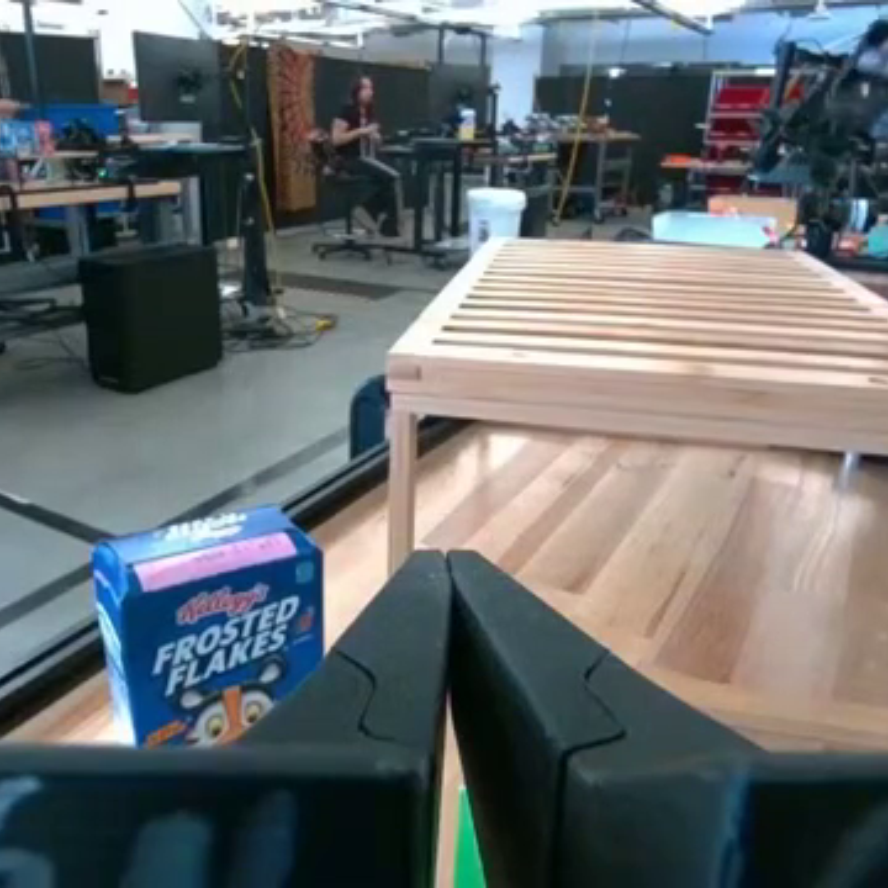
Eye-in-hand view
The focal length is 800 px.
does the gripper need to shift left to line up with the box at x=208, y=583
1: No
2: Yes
2
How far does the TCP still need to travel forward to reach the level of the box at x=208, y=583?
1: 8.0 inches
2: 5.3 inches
2
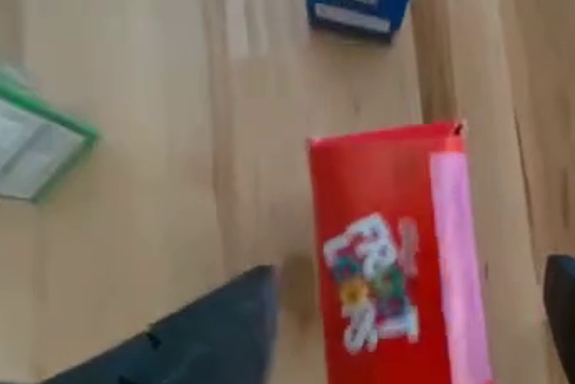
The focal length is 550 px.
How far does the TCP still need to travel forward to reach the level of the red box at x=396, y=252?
0.6 inches
